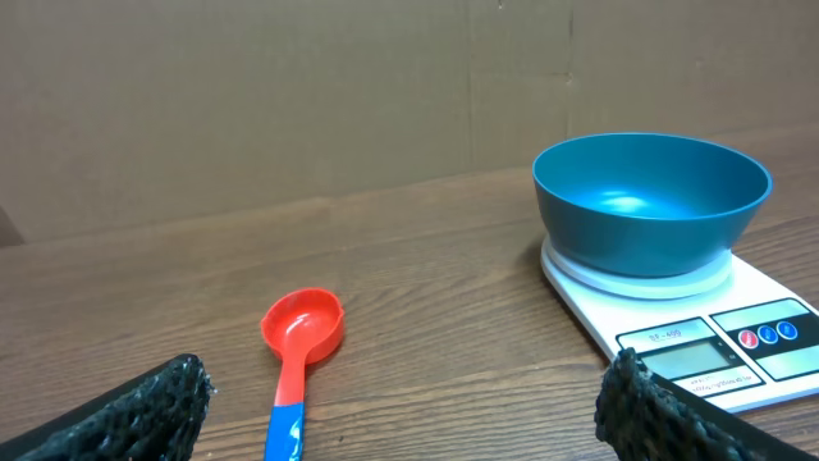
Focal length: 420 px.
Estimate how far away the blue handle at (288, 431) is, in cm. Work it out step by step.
True size ≈ 2.4 cm
Edge pixels: (267, 430), (303, 432)
Apparent size = √((303 - 267)² + (432 - 430)²) = 36 px
Distance from the camera = focal length · true size / apparent size = 420 · 2.4 / 36 = 28.0 cm
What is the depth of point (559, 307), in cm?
35.1
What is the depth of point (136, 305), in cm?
42.6
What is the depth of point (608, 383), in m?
0.094
